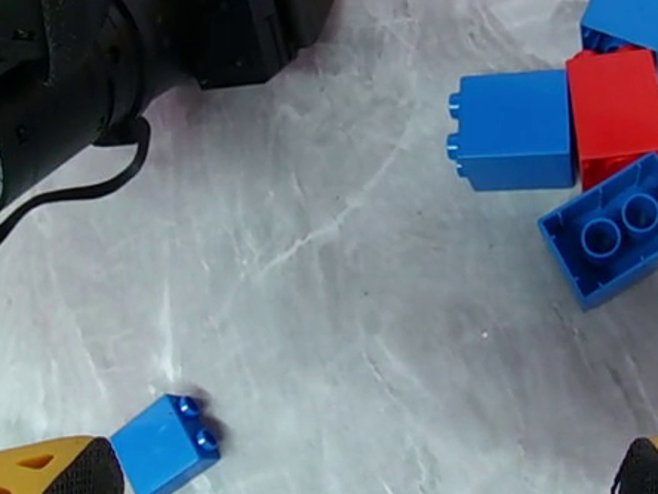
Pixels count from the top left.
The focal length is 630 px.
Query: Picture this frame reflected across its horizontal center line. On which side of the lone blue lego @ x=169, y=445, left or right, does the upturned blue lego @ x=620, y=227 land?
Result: right
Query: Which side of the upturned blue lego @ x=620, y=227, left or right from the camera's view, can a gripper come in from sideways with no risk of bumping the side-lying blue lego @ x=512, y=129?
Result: right
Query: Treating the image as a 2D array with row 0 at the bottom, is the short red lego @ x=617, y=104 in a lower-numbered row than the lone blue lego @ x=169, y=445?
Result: no
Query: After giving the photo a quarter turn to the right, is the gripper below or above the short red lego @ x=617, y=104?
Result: above
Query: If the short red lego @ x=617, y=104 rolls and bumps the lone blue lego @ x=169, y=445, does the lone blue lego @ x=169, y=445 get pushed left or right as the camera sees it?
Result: left
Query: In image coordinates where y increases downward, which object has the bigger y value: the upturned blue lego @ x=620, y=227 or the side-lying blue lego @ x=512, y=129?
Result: the upturned blue lego
